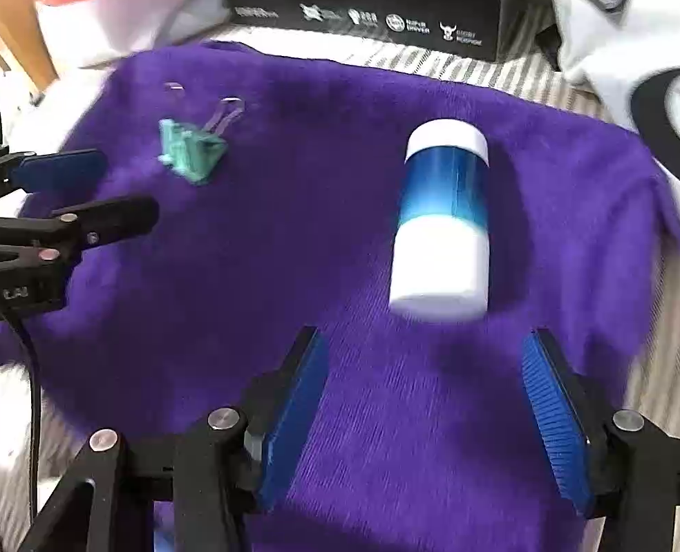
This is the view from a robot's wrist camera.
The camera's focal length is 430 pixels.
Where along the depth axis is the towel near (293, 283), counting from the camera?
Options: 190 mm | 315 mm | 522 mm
190 mm
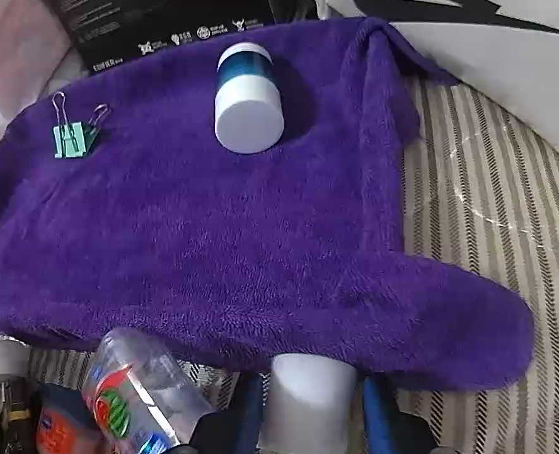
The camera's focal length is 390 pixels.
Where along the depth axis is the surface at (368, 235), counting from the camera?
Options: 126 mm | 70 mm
126 mm
